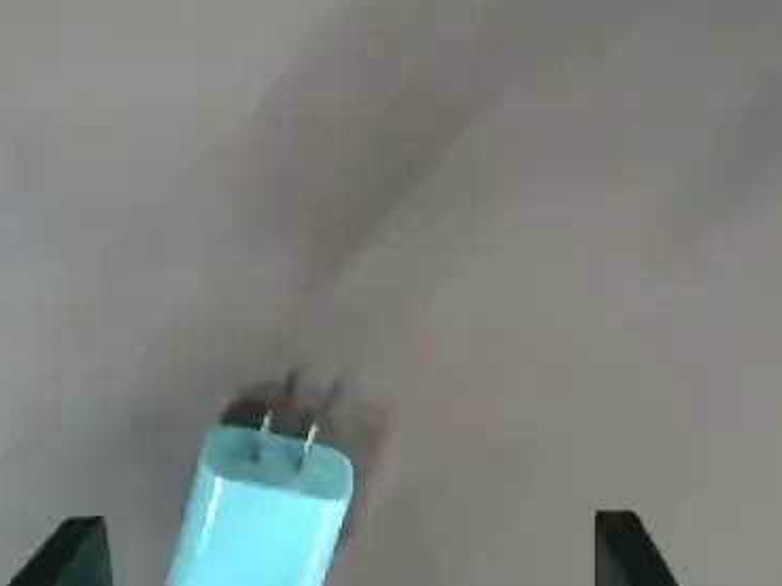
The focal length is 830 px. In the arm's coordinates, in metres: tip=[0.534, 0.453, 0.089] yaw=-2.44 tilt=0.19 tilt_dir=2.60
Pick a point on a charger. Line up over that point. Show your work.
Charger: pixel (270, 493)
Going straight down, the gripper lands at: (357, 336)
Error right in the picture ≈ -0.024 m
Error up in the picture ≈ -0.032 m
Picture right, in the arm's axes = (cos(yaw), sin(yaw)) = (cos(-2.44), sin(-2.44)) = (-0.764, -0.645)
Picture up, in the arm's axes = (-sin(yaw), cos(yaw)) = (0.645, -0.764)
Move = error right · picture right + error up · picture up = -0.024 · (-0.764, -0.645) + (-0.032) · (0.645, -0.764) = (-0.002, 0.040) m
New position = tip + move = (0.534, 0.453) + (-0.002, 0.040) = (0.532, 0.493) m
Length of the move = √((-0.002)² + 0.040²) = 0.040 m
Lined up before the move (within 0.02 m)? 0.040 ≥ 0.02, so no
